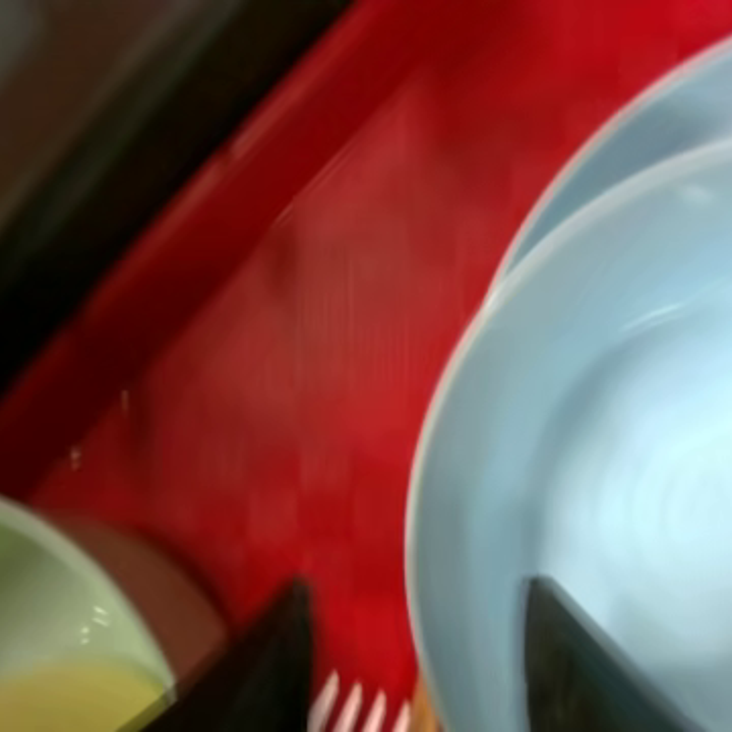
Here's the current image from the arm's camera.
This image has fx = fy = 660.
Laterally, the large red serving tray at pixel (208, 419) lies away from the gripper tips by two inches left.
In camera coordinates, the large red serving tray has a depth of six inches.
